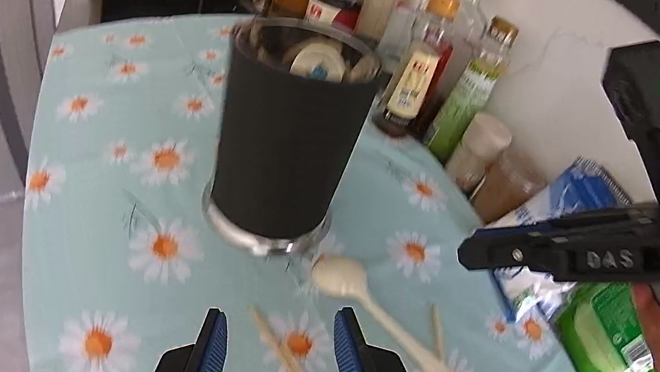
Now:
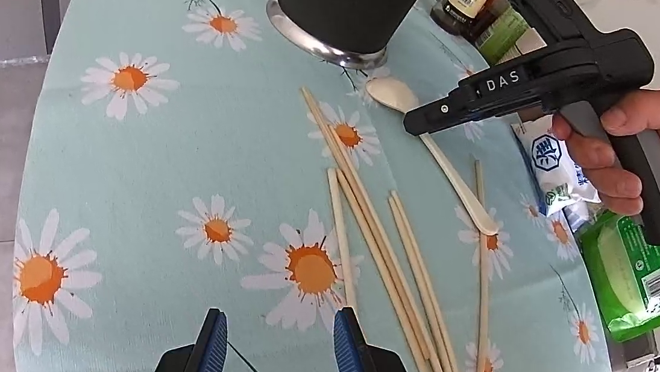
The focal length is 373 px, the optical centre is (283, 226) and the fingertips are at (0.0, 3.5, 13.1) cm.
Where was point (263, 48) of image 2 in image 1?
[207, 266]
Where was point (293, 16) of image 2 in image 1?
[229, 216]
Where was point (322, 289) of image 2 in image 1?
out of view
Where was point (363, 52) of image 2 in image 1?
[304, 232]
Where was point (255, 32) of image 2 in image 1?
[196, 246]
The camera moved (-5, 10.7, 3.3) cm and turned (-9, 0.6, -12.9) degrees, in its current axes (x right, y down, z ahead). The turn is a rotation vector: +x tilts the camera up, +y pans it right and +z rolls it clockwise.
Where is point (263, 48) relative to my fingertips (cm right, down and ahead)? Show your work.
In image 1: (207, 266)
Lens distortion: too large to triangulate
Estimated depth ~ 26.2 cm
Right of the camera ~ -1.5 cm
Down from the camera ~ -13.6 cm
Offset = (right, down, depth) - fingertips = (-1.5, -13.6, 26.2) - (0.0, 3.5, 13.1) = (-1.5, -17.1, 13.1) cm
Would closing now pinch that exact spot? no
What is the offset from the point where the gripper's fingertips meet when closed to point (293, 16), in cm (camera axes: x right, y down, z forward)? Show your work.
In image 1: (229, 216)
Lens distortion: too large to triangulate
Estimated depth ~ 27.2 cm
Right of the camera ~ 0.8 cm
Down from the camera ~ -17.2 cm
Offset = (right, down, depth) - fingertips = (0.8, -17.2, 27.2) - (0.0, 3.5, 13.1) = (0.8, -20.7, 14.1) cm
Would closing now pinch that exact spot? no
